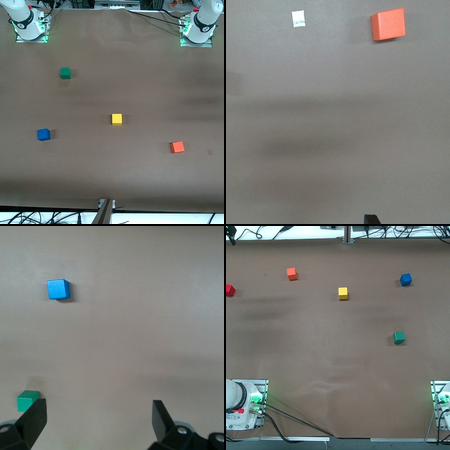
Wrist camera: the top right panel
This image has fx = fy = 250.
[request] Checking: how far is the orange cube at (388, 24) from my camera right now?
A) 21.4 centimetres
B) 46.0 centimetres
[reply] B
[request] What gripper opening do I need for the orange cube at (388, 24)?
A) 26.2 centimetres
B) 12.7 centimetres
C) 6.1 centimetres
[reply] C
